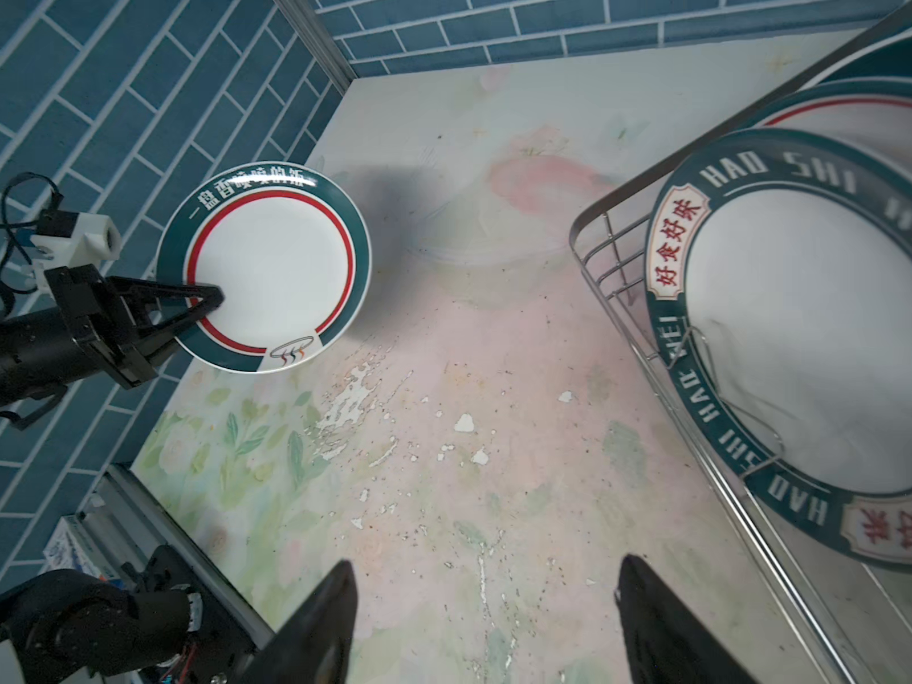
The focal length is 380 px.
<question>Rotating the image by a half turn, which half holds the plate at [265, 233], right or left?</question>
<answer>Right</answer>
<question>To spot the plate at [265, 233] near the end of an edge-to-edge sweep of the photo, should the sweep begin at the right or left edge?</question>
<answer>Right</answer>
